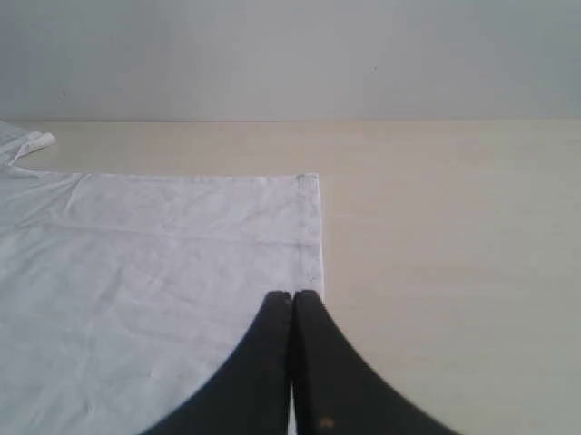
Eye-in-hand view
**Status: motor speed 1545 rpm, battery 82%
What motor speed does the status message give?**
1545 rpm

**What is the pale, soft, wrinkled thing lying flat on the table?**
A piece of cloth

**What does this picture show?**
A black gripper is in front of a pale wooden-looking surface with a light-coloured cloth spread out on its left side.

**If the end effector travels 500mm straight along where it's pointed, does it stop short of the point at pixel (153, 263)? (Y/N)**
N

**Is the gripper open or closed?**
The gripper looks closed.

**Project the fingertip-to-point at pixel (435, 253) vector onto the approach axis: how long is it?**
Approximately 264mm

